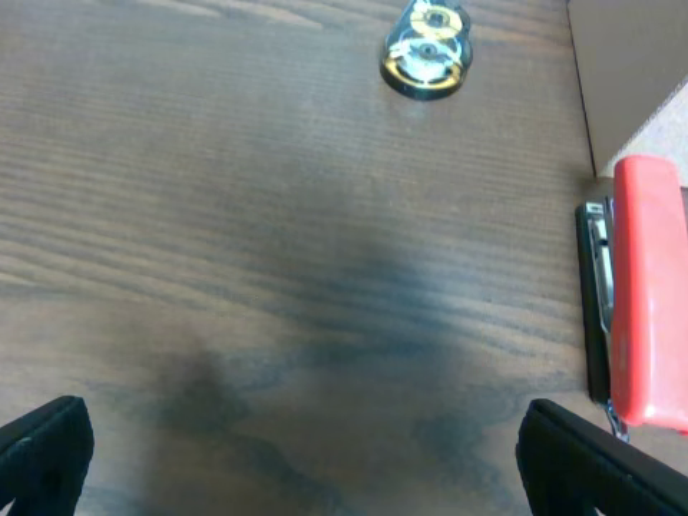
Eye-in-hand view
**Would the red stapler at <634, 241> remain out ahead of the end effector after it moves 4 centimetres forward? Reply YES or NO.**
YES

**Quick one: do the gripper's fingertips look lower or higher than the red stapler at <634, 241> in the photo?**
lower

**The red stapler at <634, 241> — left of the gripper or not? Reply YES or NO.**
NO

